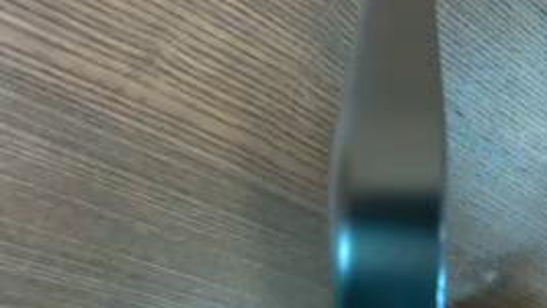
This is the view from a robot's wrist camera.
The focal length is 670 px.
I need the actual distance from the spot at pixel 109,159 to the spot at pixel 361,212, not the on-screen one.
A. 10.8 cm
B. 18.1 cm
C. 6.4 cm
B.
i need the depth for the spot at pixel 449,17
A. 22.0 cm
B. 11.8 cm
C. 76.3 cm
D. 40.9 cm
A.
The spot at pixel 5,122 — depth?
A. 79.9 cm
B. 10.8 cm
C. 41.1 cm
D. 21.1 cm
D.
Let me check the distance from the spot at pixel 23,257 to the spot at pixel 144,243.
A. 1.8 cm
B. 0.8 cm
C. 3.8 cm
C.
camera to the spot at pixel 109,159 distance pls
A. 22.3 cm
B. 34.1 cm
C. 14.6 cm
A.
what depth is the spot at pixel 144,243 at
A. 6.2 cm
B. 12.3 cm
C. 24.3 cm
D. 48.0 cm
C.
